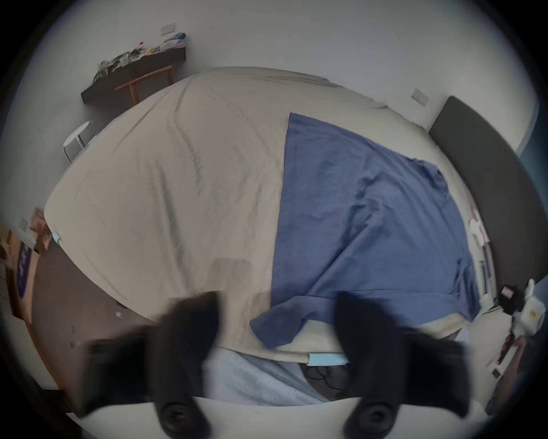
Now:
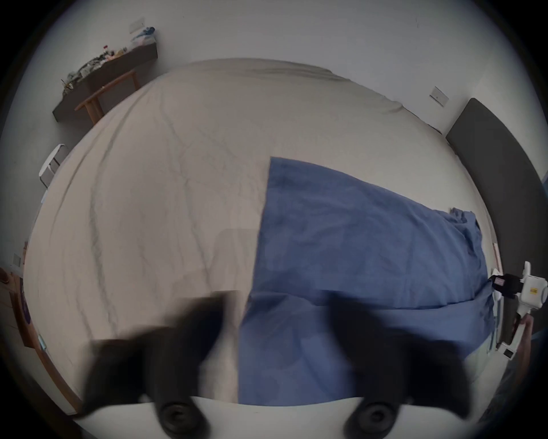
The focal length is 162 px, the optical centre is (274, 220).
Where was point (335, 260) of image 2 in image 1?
[317, 147]
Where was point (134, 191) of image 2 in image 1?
[209, 116]
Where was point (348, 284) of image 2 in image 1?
[325, 156]
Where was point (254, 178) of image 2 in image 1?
[278, 120]
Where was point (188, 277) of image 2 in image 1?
[250, 141]
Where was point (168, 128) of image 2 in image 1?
[220, 96]
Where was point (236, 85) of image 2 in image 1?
[257, 82]
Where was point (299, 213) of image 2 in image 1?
[300, 132]
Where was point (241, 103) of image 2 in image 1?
[264, 93]
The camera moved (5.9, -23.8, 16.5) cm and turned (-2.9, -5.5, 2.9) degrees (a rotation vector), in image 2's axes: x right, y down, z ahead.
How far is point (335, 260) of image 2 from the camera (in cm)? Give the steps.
Match in image 1: (317, 147)
Lens distortion: too large to triangulate
Estimated depth ~ 16.7 cm
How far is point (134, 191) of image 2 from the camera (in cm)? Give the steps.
Match in image 1: (209, 116)
Lens distortion: too large to triangulate
Estimated depth ~ 18.3 cm
